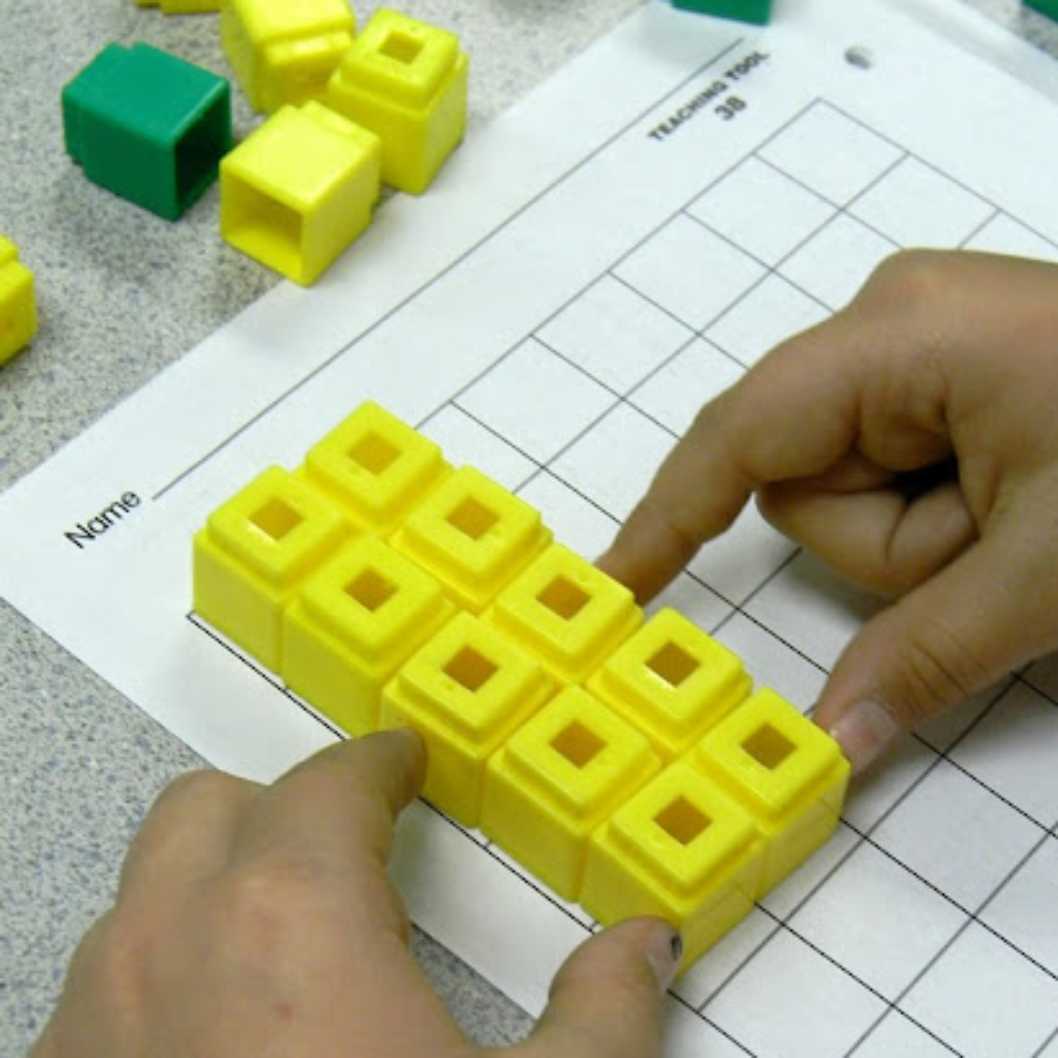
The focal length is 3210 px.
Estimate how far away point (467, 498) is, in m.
0.450
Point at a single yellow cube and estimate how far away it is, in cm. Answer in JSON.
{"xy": [562, 783], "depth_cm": 42.4}
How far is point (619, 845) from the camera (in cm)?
42.3
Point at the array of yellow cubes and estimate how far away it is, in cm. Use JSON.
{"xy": [518, 680], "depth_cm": 43.4}
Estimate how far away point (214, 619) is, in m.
0.454
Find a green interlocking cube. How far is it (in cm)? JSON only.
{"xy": [148, 127], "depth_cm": 48.6}
